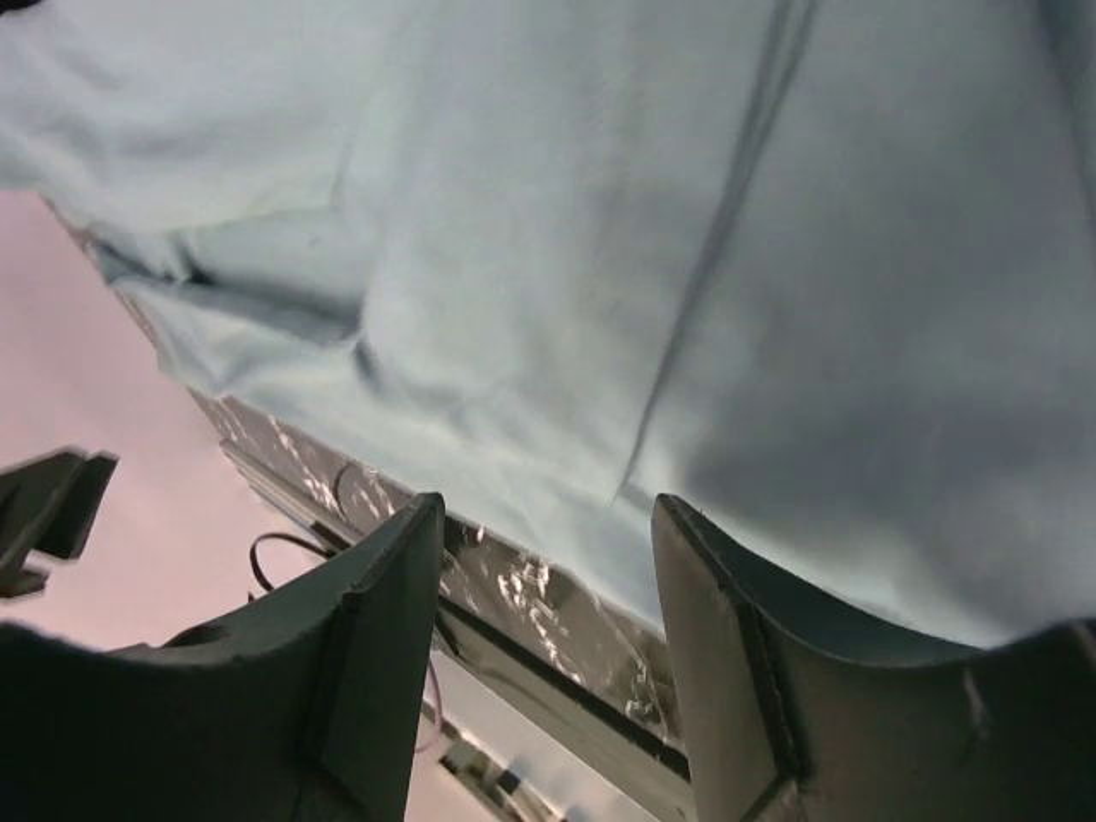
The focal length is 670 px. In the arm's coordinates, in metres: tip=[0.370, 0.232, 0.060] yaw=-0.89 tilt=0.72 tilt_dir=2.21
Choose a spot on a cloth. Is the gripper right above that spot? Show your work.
Cloth: at (744, 257)
Going straight down, the gripper lands at: (667, 389)
Offset right in the image ≈ 0.012 m
Offset up in the image ≈ 0.045 m
Image right, in the arm's axes = (cos(yaw), sin(yaw)) = (cos(-0.89), sin(-0.89)) = (0.629, -0.777)
Image up, in the arm's axes = (-sin(yaw), cos(yaw)) = (0.777, 0.629)
Move = offset right · image right + offset up · image up = 0.012 · (0.629, -0.777) + 0.045 · (0.777, 0.629) = (0.043, 0.019) m
Target = tip + move = (0.370, 0.232) + (0.043, 0.019) = (0.413, 0.251) m
Distance to move = √(0.043² + 0.019²) = 0.047 m
Lined up (within 0.02 m)? 0.047 ≥ 0.02, so no
